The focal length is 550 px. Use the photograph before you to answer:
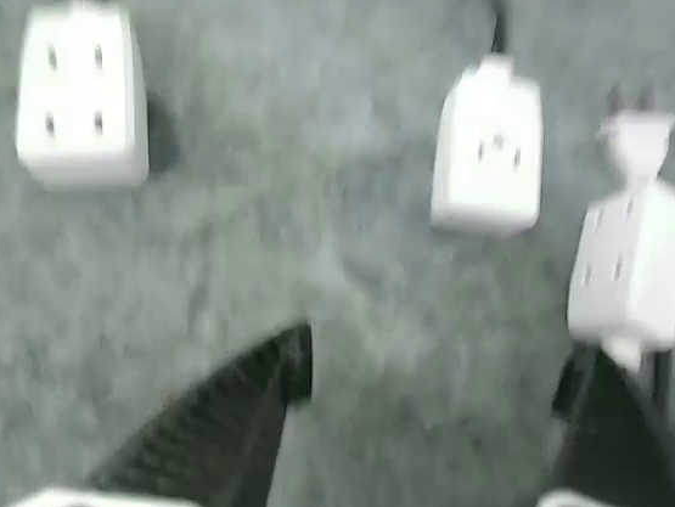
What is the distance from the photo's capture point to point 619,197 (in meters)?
0.175

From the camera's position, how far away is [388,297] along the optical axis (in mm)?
167

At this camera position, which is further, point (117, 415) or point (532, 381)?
point (532, 381)

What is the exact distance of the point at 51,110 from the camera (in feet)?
0.474

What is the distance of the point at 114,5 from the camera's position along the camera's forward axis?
0.178 meters

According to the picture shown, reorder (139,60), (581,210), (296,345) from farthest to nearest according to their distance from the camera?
1. (581,210)
2. (139,60)
3. (296,345)

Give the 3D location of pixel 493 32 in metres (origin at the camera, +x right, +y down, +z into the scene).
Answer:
(0.059, -0.084, 0.206)

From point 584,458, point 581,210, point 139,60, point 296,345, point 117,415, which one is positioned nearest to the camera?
point 584,458

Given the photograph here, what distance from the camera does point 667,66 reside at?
0.219 m

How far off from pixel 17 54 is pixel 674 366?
0.229 meters

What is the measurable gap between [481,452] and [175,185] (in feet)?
0.389

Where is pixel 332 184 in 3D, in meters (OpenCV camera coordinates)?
(-0.002, -0.022, 0.174)

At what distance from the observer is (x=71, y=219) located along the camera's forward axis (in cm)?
15.6

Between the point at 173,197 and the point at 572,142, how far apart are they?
141 millimetres

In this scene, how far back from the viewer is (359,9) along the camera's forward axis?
0.197 m

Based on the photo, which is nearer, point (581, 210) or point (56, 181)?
point (56, 181)

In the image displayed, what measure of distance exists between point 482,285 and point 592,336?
1.39 inches

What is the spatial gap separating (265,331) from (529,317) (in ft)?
0.275

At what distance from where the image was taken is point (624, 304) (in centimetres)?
15.4

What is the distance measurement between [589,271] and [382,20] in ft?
0.372

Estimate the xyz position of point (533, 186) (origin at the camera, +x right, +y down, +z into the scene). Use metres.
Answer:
(0.060, -0.021, 0.167)

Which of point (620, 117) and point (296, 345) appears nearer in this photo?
point (296, 345)

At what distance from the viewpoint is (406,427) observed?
0.515 feet
